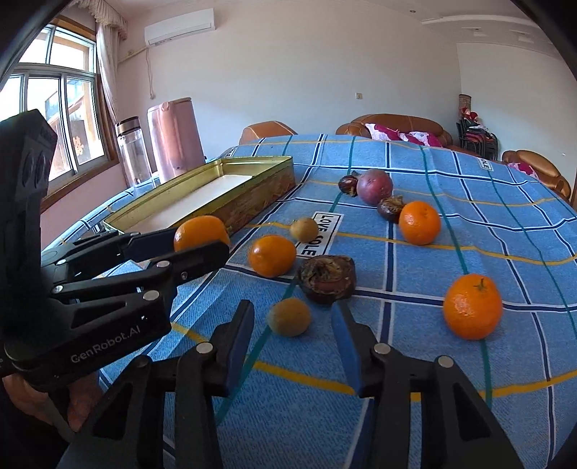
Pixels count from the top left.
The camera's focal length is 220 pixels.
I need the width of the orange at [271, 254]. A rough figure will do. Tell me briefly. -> 4cm, roughly.
